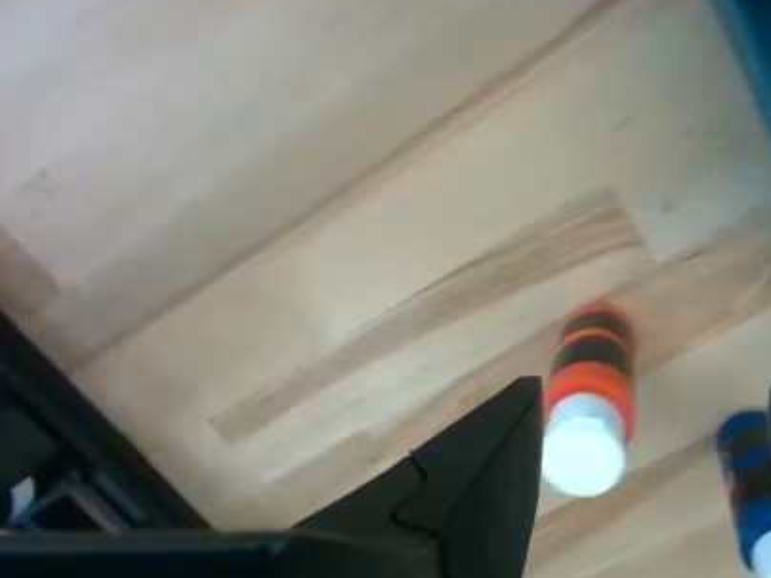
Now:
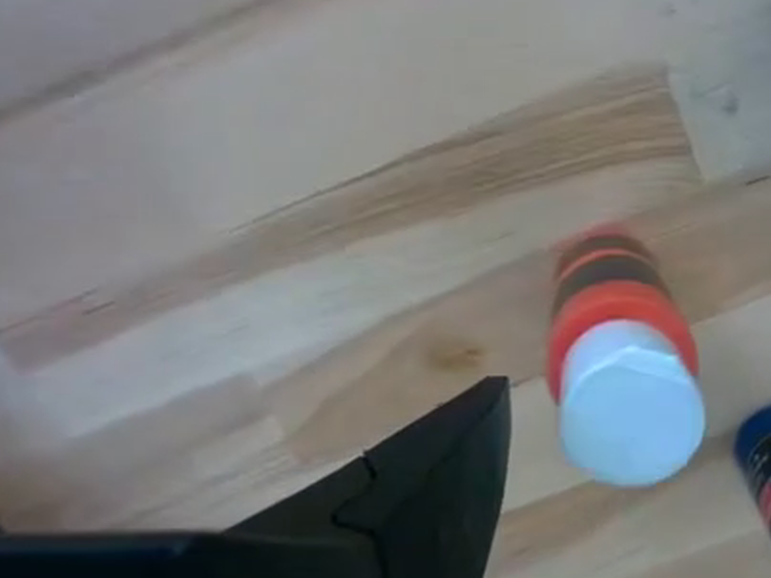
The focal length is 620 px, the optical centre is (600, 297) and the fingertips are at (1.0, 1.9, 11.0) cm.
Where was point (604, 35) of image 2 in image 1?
[566, 175]
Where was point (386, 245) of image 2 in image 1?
[444, 334]
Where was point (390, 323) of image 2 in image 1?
[456, 385]
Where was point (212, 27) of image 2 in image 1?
[312, 213]
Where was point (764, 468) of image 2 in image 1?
[727, 463]
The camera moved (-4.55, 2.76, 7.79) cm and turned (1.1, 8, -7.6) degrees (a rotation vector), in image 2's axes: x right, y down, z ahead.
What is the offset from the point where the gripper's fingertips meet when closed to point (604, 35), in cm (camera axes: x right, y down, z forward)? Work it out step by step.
In image 1: (566, 175)
Lens distortion: small
With the camera's turn undone = (566, 175) rotated by (-1.1, -8, 7.6) degrees = (494, 176)
Shift in y = 176 − 35 = 141 px
Pixels from centre = 176 − 297 = -121 px
Depth = (focal length × move down − pixels from centre × move ahead) / shift = (620 × 2.76 − (-121) × 7.79) / 141 = (1711.2 − (-942.59)) / 141 = 2653.79 / 141 = 18.8 cm
Right of the camera = (x − centre x) × depth / focal length = (604 − 600) × 18.8 / 620 = 0.1 cm
Down from the camera = (y − centre y) × depth / focal length = (35 − 297) × 18.8 / 620 = -7.9 cm
Offset = (right, down, depth) − fingertips = (0.1, -7.9, 18.8) − (1.0, 1.9, 11.0) = (-0.9, -9.8, 7.8) cm
Between the fingers? no
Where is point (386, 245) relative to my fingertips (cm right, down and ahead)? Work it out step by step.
In image 1: (444, 334)
Lens distortion: small
With the camera's turn undone = (444, 334) rotated by (-1.1, -8, 7.6) degrees = (343, 320)
Shift in y = 320 − 245 = 75 px
Pixels from centre = 320 − 297 = 23 px
Depth = (focal length × move down − pixels from centre × move ahead) / shift = (620 × 2.76 − 23 × 7.79) / 75 = (1711.2 − 179.17) / 75 = 1532.03 / 75 = 20.4 cm
Right of the camera = (x − centre x) × depth / focal length = (386 − 600) × 20.4 / 620 = -7.0 cm
Down from the camera = (y − centre y) × depth / focal length = (245 − 297) × 20.4 / 620 = -1.7 cm
Offset = (right, down, depth) − fingertips = (-7.0, -1.7, 20.4) − (1.0, 1.9, 11.0) = (-8.0, -3.6, 9.4) cm
Between the fingers? no
